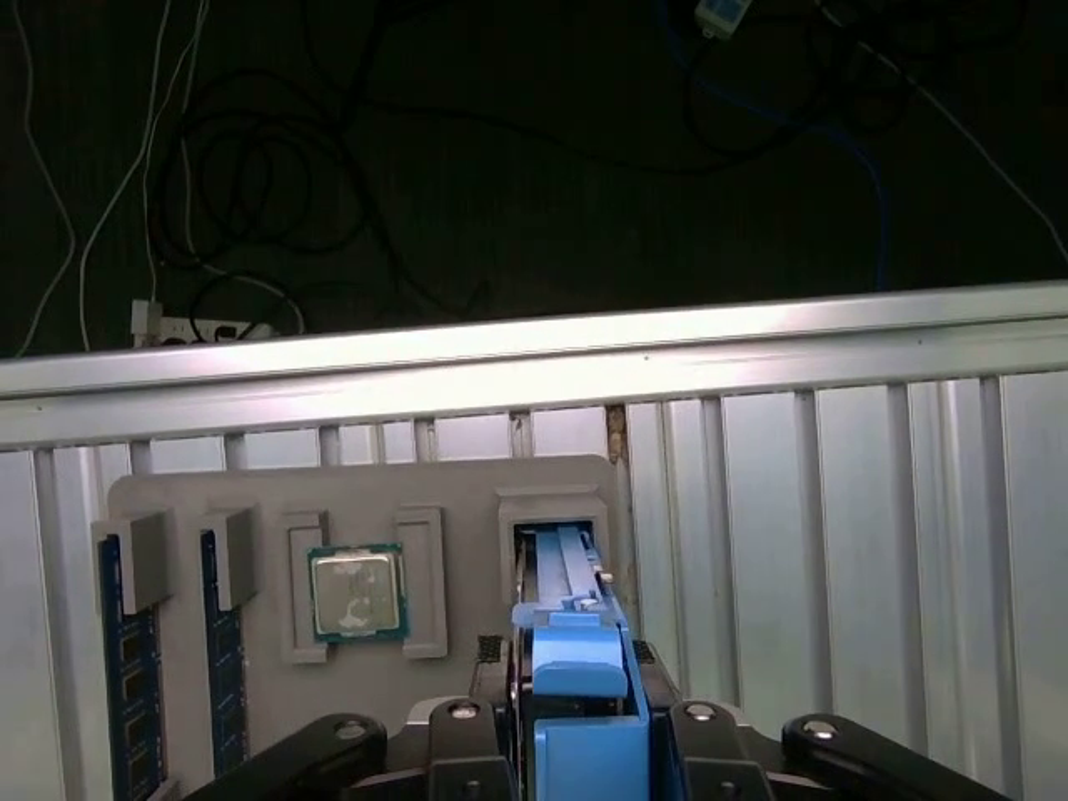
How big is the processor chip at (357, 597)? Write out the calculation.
Real span ≈ 3.5 cm
Endpoints: (354, 548), (361, 638)
Apparent span = √((361 − 354)² + (638 − 548)²) = 90 px
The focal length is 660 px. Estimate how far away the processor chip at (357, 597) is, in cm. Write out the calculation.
Distance from the camera = focal length × real span ÷ apparent span = 660 × 3.5 ÷ 90 = 25.7 cm
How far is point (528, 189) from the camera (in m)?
1.085
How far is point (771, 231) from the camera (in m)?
1.094
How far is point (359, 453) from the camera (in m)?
0.273
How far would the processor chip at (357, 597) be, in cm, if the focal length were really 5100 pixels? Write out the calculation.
Distance from the camera = focal length × real span ÷ apparent span = 5100 × 3.5 ÷ 90 = 198.3 cm
